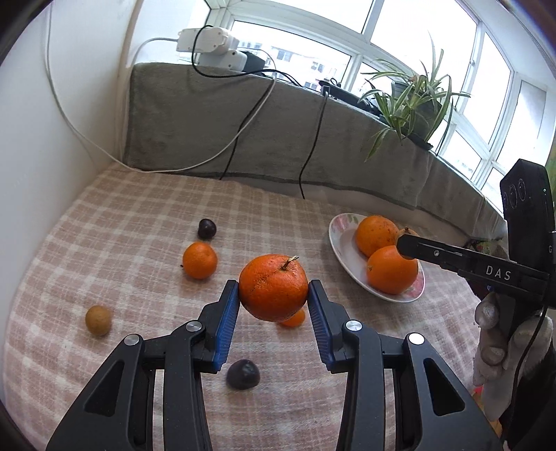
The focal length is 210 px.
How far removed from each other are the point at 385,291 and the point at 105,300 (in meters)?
0.319

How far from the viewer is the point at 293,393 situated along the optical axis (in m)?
0.144

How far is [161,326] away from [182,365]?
0.433 ft

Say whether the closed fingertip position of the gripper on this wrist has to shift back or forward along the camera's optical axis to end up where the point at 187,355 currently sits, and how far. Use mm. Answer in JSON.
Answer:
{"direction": "back", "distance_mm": 71}

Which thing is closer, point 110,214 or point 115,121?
point 110,214

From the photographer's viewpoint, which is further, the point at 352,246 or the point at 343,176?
the point at 343,176

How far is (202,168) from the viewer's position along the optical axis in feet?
1.232

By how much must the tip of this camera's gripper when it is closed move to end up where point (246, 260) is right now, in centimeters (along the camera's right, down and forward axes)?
(-3.2, 0.1, 12.3)

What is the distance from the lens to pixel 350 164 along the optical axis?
15.58 inches

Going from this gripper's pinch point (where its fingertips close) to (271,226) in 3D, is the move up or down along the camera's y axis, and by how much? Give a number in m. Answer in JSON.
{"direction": "up", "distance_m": 0.041}

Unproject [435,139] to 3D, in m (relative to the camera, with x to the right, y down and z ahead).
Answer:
(1.187, -0.672, 1.124)

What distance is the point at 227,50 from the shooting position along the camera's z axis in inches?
10.01

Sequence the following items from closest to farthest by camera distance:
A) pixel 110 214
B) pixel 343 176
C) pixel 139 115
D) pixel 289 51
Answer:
1. pixel 110 214
2. pixel 139 115
3. pixel 343 176
4. pixel 289 51

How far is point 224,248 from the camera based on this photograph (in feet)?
0.846

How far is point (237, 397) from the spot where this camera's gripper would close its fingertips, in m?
0.103

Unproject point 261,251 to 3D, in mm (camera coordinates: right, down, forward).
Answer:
(-16, 26, 270)

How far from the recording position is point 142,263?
198 mm

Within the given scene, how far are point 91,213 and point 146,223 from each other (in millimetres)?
95

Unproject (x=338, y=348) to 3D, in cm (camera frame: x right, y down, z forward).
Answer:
(2.5, 4.5, 7.0)

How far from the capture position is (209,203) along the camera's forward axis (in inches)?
12.35

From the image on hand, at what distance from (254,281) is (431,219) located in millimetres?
631

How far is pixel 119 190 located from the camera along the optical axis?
0.272m

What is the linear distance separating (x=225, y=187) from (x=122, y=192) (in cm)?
17.7

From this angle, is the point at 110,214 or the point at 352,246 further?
the point at 352,246

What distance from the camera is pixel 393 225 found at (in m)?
0.294

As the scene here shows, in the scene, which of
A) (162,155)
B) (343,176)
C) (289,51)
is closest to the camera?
(162,155)

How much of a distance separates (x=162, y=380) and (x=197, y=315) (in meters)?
0.073
